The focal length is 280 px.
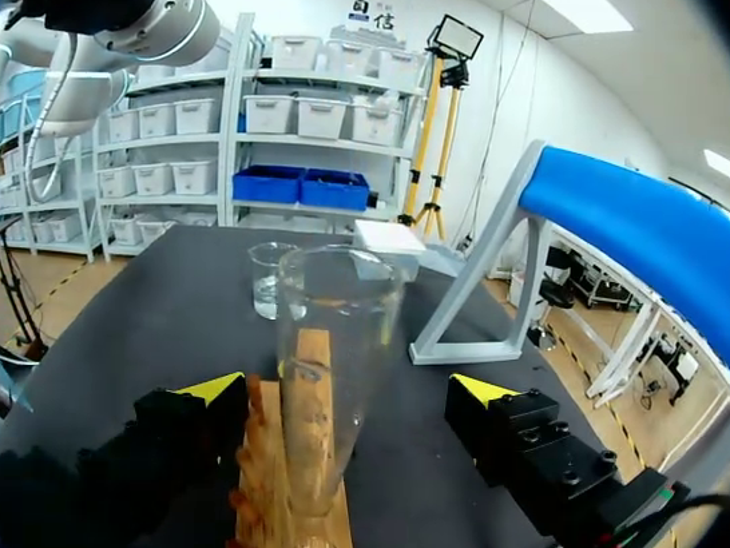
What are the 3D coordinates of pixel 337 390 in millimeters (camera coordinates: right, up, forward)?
(-7, -29, 67)

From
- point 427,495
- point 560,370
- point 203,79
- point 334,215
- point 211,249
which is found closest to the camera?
point 427,495

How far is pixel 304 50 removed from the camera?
1.227 m

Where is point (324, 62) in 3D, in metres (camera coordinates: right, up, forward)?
(-0.239, 1.360, 1.420)

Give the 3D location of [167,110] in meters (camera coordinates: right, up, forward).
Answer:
(-1.264, 1.086, 1.270)

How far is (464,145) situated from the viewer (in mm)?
2152

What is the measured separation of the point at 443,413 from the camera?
25.5 centimetres

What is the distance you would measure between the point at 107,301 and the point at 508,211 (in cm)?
53.0

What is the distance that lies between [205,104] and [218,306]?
165.2 centimetres

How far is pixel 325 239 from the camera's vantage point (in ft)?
2.003

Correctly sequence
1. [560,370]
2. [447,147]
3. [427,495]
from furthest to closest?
[447,147], [560,370], [427,495]

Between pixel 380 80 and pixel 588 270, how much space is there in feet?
8.914

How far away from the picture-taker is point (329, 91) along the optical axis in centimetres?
170.1

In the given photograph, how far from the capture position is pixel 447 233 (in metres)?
2.495

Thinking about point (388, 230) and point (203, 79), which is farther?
point (203, 79)

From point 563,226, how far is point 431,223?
1.858 metres

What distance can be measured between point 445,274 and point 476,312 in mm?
123

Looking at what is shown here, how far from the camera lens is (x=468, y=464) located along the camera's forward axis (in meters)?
0.201

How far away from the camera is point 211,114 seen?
138.6 centimetres

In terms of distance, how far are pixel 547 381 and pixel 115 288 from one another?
65.9cm

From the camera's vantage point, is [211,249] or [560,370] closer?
[211,249]

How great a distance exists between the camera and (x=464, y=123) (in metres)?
2.063

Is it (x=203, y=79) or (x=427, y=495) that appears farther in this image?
(x=203, y=79)
